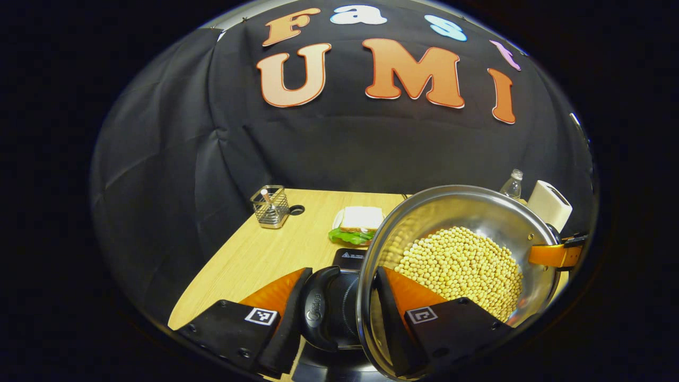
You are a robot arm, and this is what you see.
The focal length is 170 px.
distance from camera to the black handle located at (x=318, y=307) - 8.5 centimeters
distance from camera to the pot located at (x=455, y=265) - 14.7 centimeters
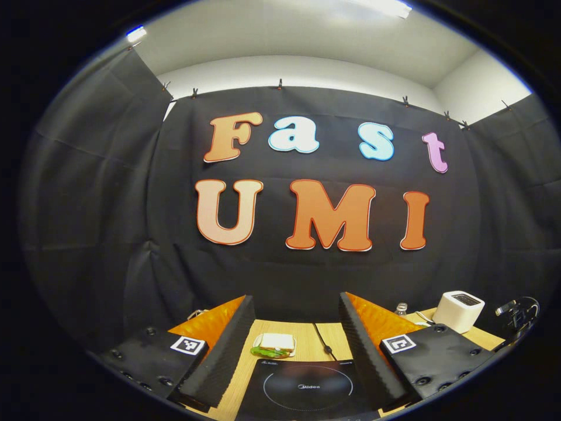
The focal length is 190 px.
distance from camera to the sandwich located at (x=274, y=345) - 44.5 centimeters
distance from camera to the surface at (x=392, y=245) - 65.8 centimeters
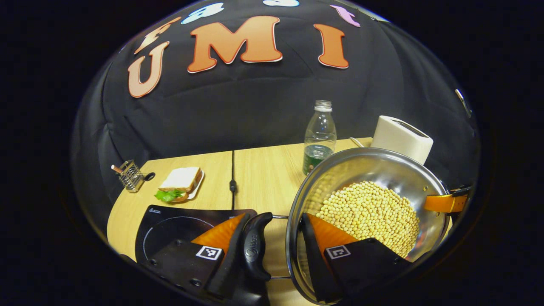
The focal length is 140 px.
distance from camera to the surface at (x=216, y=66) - 35.0 centimeters
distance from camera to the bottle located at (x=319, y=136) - 21.8 centimeters
